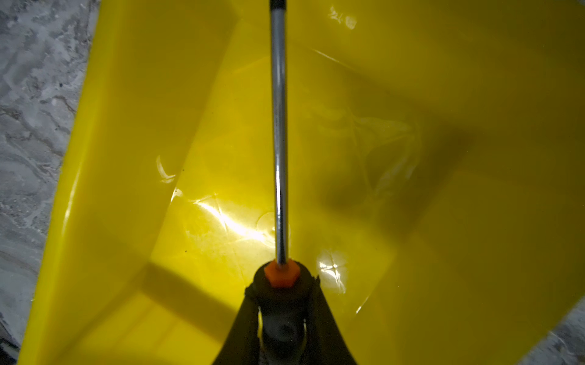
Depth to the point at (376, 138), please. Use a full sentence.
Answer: From the viewpoint of this photo, the point at (376, 138) is 0.129 meters away.
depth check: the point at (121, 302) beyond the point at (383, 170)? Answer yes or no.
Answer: Yes.
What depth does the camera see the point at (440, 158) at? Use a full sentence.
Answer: Looking through the camera, the point at (440, 158) is about 0.125 meters away.
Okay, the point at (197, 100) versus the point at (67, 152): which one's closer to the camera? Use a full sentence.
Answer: Comparing the point at (197, 100) with the point at (67, 152), the nearer to the camera is the point at (67, 152).
